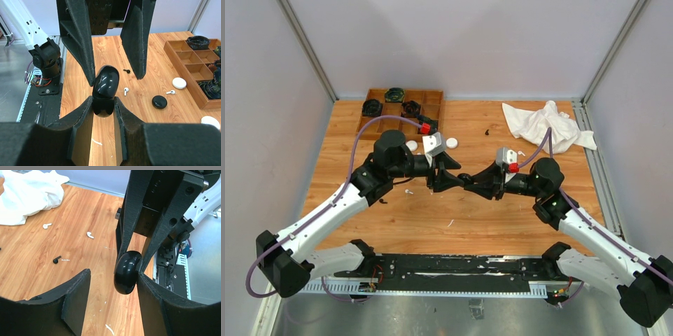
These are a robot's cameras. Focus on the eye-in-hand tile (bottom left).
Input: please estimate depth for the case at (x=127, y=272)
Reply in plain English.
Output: Somewhere near 5.4 inches.
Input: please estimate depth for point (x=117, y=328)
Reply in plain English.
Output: Somewhere near 14.8 inches.
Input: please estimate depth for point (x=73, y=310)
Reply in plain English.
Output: Somewhere near 3.6 inches.
